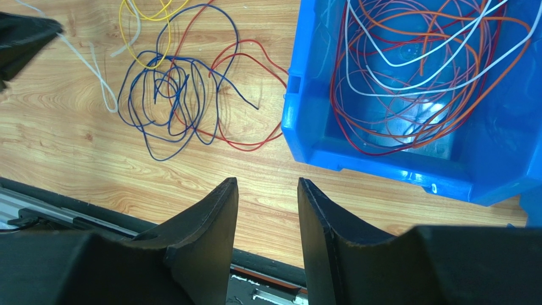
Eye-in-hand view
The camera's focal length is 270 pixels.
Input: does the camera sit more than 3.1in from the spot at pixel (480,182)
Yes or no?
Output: Yes
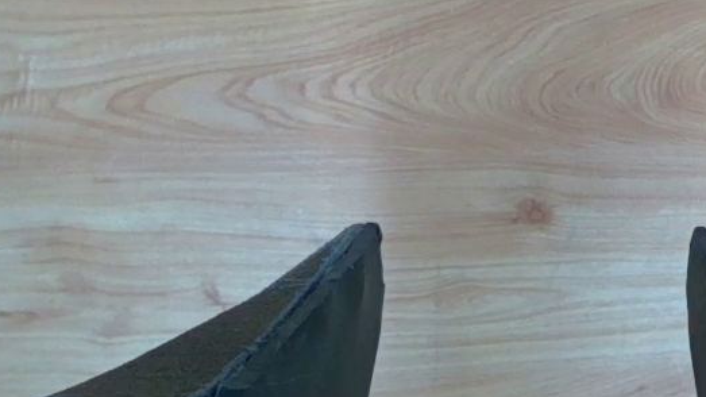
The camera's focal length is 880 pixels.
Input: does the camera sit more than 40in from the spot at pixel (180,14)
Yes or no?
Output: No
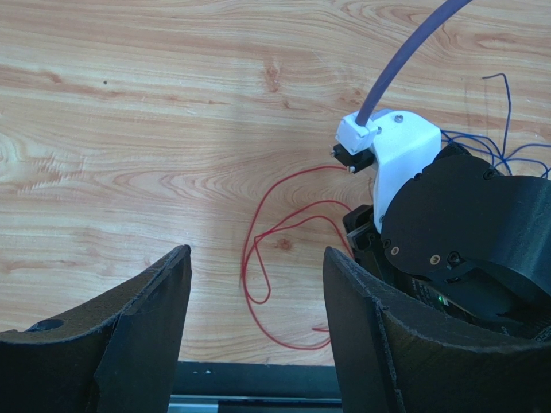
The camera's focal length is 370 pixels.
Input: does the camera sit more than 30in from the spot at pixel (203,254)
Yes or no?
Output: No
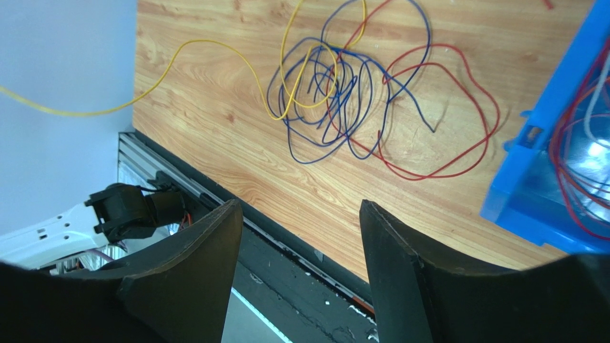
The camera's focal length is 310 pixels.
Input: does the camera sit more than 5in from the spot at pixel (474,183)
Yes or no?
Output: Yes
